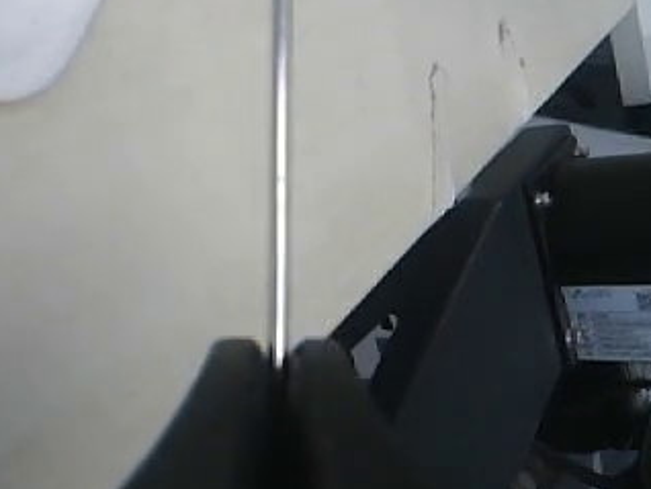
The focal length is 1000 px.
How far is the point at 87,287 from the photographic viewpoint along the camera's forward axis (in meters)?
0.24

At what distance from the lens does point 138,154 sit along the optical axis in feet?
0.85

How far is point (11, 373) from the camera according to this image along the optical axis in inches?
8.56

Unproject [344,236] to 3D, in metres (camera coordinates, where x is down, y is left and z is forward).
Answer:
(-0.003, -0.007, 0.356)

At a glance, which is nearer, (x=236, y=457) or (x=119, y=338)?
(x=236, y=457)

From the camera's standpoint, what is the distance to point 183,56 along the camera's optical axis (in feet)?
0.93

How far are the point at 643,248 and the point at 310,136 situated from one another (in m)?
0.18

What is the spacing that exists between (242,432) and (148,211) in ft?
0.57

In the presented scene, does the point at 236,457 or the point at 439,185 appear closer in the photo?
the point at 236,457

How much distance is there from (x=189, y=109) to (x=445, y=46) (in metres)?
0.21

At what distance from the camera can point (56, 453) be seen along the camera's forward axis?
22.8 cm

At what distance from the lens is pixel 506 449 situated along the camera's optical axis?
1.525 feet

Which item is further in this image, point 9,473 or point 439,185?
point 439,185

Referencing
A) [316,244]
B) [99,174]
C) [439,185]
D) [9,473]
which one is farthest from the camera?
[439,185]

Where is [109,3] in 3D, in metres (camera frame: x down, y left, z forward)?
(-0.063, 0.056, 0.256)

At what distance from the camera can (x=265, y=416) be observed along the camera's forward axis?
99 mm

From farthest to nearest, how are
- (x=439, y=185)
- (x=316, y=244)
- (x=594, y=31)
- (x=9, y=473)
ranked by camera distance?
(x=594, y=31)
(x=439, y=185)
(x=316, y=244)
(x=9, y=473)

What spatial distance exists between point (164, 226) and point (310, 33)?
11.2 centimetres

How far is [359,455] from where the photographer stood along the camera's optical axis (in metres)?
0.09

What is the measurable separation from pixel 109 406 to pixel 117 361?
11 mm

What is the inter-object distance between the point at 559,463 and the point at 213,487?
0.48m

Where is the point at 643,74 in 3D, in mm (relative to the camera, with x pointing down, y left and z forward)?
(-137, -255, 819)

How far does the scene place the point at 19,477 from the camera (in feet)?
0.71
